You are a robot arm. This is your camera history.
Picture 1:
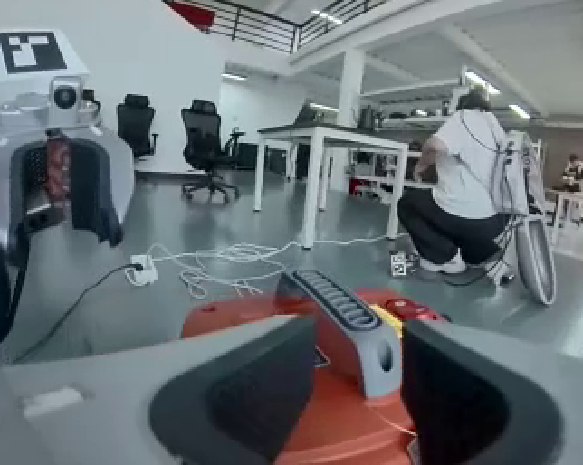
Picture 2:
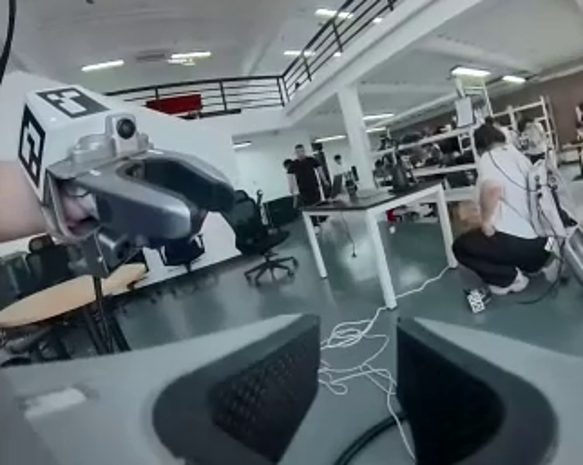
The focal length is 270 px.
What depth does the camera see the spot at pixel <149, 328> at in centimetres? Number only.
268
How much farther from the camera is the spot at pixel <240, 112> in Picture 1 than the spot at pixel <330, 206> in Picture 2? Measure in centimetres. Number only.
396
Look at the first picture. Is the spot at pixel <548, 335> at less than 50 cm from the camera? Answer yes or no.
No
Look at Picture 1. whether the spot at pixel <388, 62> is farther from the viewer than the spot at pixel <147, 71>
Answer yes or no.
Yes
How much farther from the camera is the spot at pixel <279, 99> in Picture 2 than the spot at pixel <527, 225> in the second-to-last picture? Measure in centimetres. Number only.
513
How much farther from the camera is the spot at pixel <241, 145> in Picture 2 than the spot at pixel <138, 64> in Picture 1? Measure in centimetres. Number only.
311
